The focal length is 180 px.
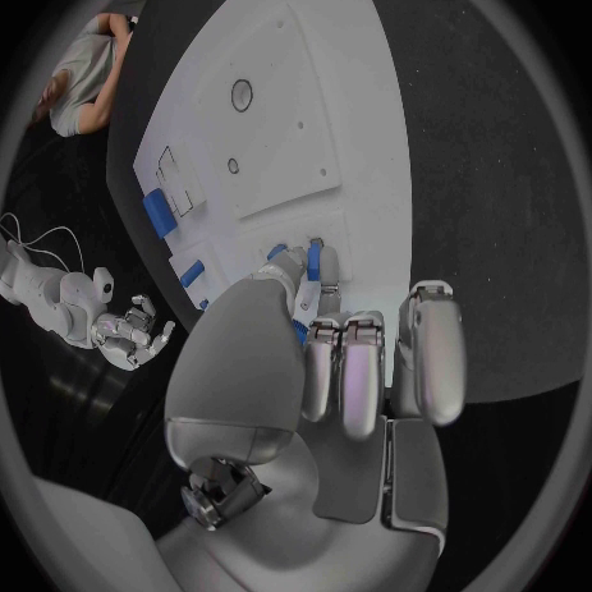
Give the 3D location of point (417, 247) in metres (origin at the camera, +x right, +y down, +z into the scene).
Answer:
(0.098, -0.031, 0.118)

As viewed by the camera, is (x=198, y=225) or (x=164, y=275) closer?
(x=198, y=225)

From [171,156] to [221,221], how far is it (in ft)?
0.28

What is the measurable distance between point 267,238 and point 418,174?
0.14 m

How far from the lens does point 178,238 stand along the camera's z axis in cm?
25.1

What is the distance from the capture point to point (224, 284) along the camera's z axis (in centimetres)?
24.3

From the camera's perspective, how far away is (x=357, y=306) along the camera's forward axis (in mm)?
171

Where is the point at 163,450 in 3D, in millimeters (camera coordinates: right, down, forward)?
(-842, 786, 739)

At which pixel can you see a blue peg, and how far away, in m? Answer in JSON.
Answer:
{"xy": [315, 260], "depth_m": 0.138}

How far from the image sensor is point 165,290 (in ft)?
1.47

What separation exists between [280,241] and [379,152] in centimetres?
10.3

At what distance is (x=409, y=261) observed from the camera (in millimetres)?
122

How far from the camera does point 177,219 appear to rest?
0.22 m

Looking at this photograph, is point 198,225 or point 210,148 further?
point 198,225

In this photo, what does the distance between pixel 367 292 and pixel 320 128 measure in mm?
118

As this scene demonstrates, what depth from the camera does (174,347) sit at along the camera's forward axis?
1.19 metres

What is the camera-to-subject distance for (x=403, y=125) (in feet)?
0.25

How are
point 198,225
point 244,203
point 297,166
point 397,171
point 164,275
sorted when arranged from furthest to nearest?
1. point 164,275
2. point 198,225
3. point 244,203
4. point 297,166
5. point 397,171
